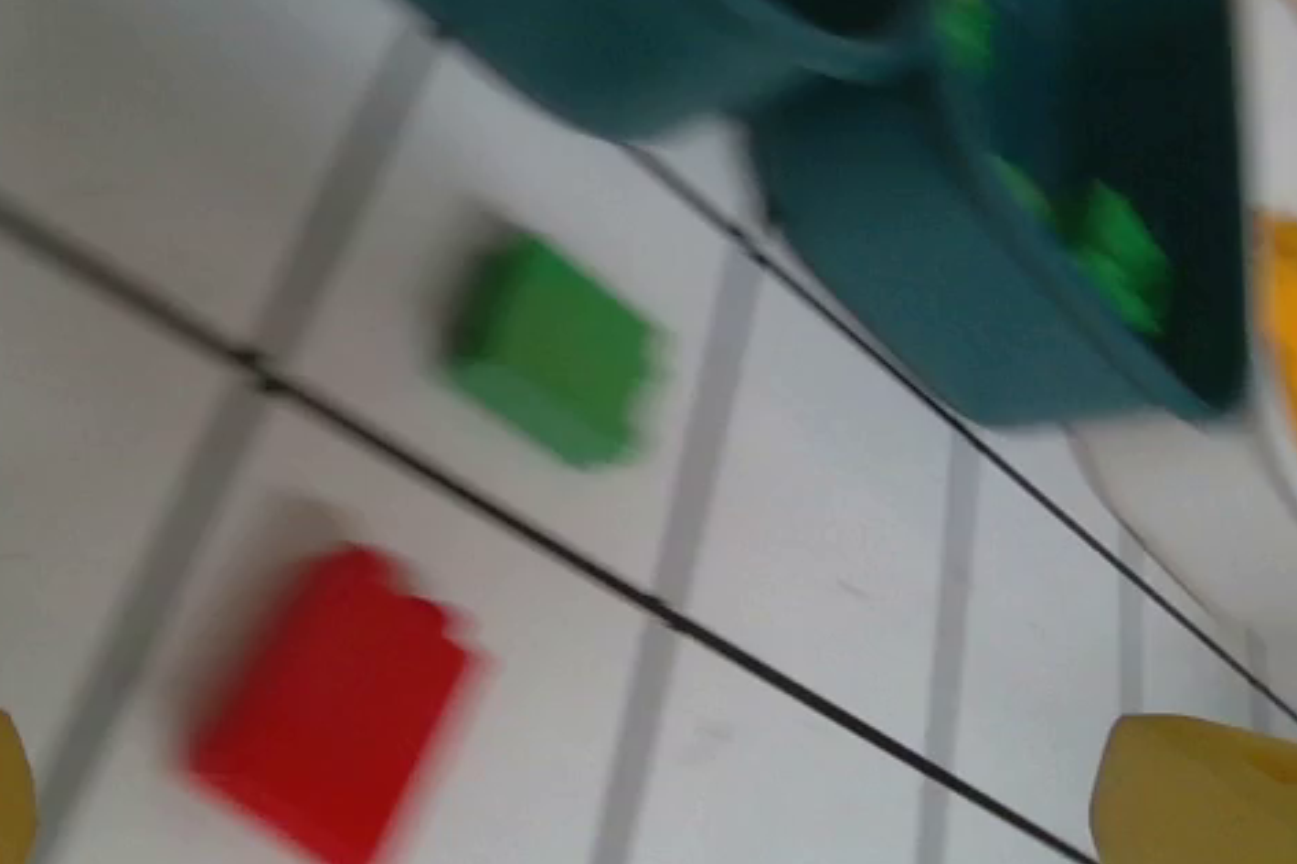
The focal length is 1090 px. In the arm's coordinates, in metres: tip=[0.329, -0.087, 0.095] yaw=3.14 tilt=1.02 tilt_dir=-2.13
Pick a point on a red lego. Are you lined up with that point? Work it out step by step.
Red lego: at (327, 720)
Spot straight below the gripper: (198, 765)
Error right in the image: about 0.017 m
Error up in the image: about 0.007 m
Image right, in the arm's axes = (cos(yaw), sin(yaw)) = (cos(3.14), sin(3.14)) = (-1.000, 0.002)
Image up, in the arm's axes = (-sin(yaw), cos(yaw)) = (-0.002, -1.000)
Move = error right * image right + error up * image up = 0.017 * (-1.000, 0.002) + 0.007 * (-0.002, -1.000) = (-0.017, -0.007) m
Goal = tip + move = (0.329, -0.087) + (-0.017, -0.007) = (0.312, -0.094) m
Length of the move = sqrt((-0.017)^2 + (-0.007)^2) = 0.018 m
Lined up (within 0.02 m)? 0.018 < 0.02, so yes
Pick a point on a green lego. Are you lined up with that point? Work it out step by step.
Green lego: at (547, 349)
Spot straight below the gripper: (198, 765)
Error right in the image: about 0.058 m
Error up in the image: about 0.074 m
Image right, in the arm's axes = (cos(yaw), sin(yaw)) = (cos(3.14), sin(3.14)) = (-1.000, 0.002)
Image up, in the arm's axes = (-sin(yaw), cos(yaw)) = (-0.002, -1.000)
Move = error right * image right + error up * image up = 0.058 * (-1.000, 0.002) + 0.074 * (-0.002, -1.000) = (-0.058, -0.074) m
Goal = tip + move = (0.329, -0.087) + (-0.058, -0.074) = (0.271, -0.161) m
Length of the move = sqrt((-0.058)^2 + (-0.074)^2) = 0.094 m
Lined up (within 0.02 m)? 0.094 >= 0.02, so no
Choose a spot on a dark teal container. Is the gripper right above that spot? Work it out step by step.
Dark teal container: at (640, 9)
Spot straight below the gripper: (198, 765)
Error right in the image: about 0.049 m
Error up in the image: about 0.126 m
Image right, in the arm's axes = (cos(yaw), sin(yaw)) = (cos(3.14), sin(3.14)) = (-1.000, 0.002)
Image up, in the arm's axes = (-sin(yaw), cos(yaw)) = (-0.002, -1.000)
Move = error right * image right + error up * image up = 0.049 * (-1.000, 0.002) + 0.126 * (-0.002, -1.000) = (-0.049, -0.126) m
Goal = tip + move = (0.329, -0.087) + (-0.049, -0.126) = (0.280, -0.213) m
Length of the move = sqrt((-0.049)^2 + (-0.126)^2) = 0.135 m
Lined up (within 0.02 m)? 0.135 >= 0.02, so no
